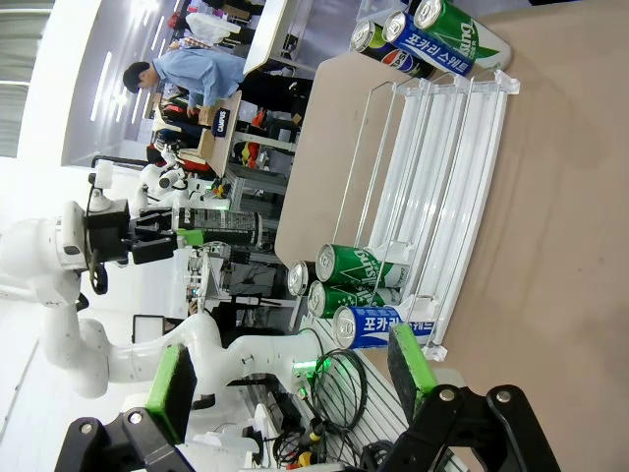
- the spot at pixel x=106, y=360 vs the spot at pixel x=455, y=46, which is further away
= spot at pixel x=106, y=360
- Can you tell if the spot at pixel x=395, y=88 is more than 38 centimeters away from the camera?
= Yes
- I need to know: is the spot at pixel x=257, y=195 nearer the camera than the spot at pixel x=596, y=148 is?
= No
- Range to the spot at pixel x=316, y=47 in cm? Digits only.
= 338.0
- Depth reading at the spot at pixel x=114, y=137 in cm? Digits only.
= 564.7
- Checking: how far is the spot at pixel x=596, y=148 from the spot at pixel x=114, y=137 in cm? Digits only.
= 695.2
